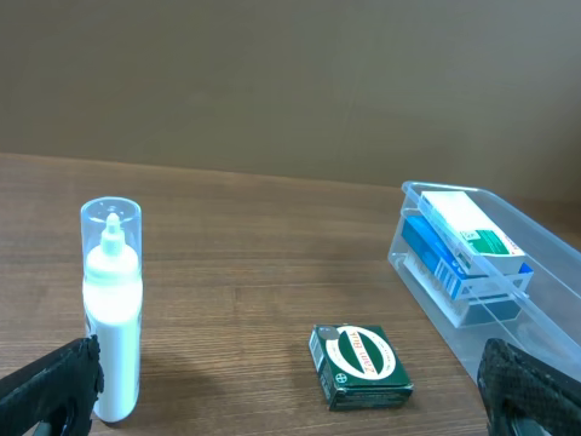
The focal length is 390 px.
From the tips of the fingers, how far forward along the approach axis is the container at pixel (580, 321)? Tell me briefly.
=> Looks like 22.1 centimeters.
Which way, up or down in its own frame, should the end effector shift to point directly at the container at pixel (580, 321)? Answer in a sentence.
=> It's down.
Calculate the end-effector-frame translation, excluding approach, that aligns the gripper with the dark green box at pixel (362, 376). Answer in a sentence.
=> That's 5.1 centimeters right and 15.7 centimeters down.
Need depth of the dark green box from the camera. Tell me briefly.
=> 28.6 centimeters or so.
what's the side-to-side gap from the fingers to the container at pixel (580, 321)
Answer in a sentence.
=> It's 27.5 centimeters right.
